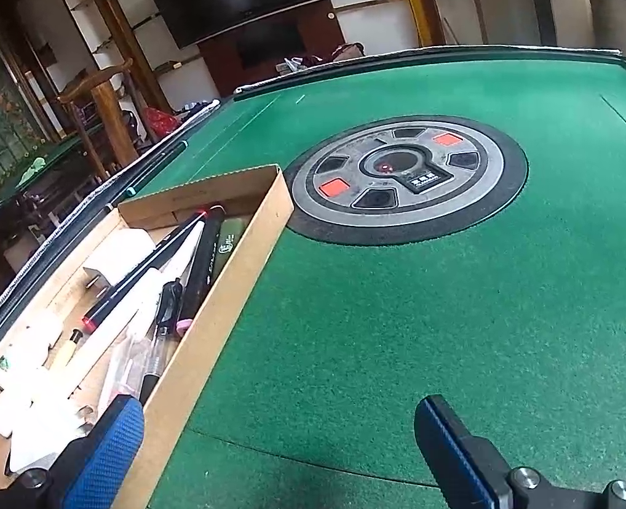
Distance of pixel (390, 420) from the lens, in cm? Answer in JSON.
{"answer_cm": 15.0}
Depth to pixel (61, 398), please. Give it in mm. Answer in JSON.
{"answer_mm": 198}
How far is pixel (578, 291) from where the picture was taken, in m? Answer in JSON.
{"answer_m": 0.167}
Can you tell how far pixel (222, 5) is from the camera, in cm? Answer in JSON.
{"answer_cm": 214.3}
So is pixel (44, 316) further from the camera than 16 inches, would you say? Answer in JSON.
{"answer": false}
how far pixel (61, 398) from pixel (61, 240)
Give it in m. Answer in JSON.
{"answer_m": 0.331}
